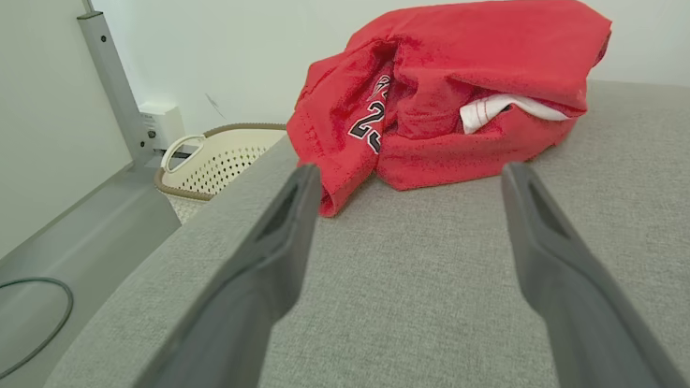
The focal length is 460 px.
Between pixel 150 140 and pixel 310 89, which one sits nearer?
pixel 310 89

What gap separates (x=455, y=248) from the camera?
0.858 feet

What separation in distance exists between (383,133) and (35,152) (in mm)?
674

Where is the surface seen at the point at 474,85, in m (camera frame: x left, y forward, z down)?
(-0.079, 0.271, -0.066)

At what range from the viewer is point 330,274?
0.27 m

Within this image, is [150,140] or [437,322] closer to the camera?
[437,322]

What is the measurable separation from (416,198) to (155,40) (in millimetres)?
751

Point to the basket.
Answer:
[218, 159]

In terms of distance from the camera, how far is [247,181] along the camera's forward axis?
0.38 metres

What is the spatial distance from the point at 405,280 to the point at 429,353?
0.04 metres

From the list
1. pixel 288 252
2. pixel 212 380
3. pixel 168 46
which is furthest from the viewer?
pixel 168 46

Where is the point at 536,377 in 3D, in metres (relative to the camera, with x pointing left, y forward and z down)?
(-0.083, 0.200, 0.080)

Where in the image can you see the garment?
[463,88]

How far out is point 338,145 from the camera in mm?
305

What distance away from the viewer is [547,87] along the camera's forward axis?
26.2 cm

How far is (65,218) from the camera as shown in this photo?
0.83m

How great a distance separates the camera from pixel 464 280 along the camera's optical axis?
244 mm

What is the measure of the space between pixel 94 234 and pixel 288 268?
95.0 cm

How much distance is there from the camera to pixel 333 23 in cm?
70.4
